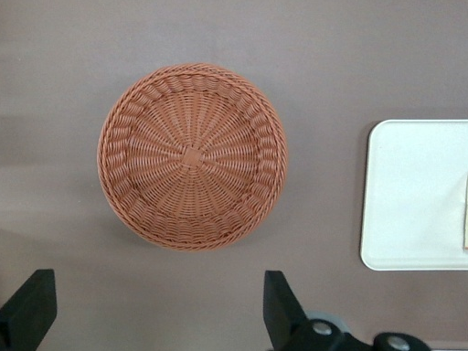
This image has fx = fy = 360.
<question>Does the extended centerline of the gripper come within 0.05m of the basket located at x=193, y=152?</question>
<answer>Yep.</answer>
<question>How deep is the basket located at x=193, y=152 relative to the fingertips, in the gripper's pointing direction? Report lengths in meters.</question>
<answer>About 0.428m.</answer>
